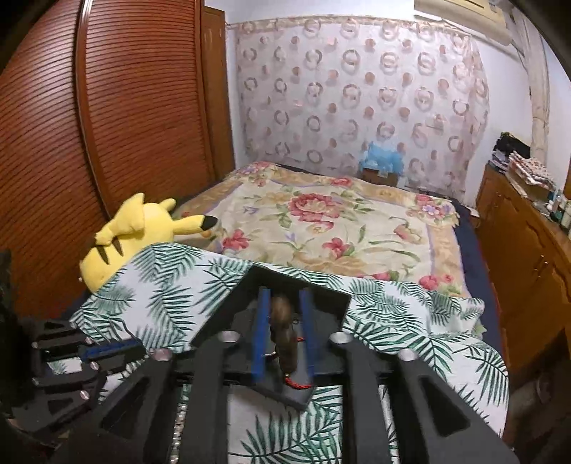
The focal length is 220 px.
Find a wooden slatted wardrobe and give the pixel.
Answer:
[106, 118]

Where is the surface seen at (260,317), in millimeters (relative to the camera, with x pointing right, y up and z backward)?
(-10, -34, -93)

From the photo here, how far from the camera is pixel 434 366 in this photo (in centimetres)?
18.9

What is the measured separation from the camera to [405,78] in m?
1.197

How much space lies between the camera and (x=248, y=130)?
205.7cm

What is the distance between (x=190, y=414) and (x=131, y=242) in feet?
2.356

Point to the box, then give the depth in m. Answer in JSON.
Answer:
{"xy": [246, 296], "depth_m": 0.269}

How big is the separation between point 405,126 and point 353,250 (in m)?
1.405

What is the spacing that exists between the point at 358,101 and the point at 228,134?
1326 mm

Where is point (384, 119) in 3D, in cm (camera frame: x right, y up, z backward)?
(83.6, 101.6, -150.2)

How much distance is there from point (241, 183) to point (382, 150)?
4.093ft

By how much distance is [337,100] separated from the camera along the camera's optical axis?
1.557 meters

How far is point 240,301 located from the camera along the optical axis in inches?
10.21

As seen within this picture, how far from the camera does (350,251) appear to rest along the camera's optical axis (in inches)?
30.85

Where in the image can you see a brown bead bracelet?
[283, 332]

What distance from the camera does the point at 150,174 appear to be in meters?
0.886

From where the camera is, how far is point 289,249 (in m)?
0.790

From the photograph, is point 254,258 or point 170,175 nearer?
point 254,258

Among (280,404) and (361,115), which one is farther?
(361,115)

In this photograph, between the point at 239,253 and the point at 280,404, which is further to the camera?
the point at 239,253
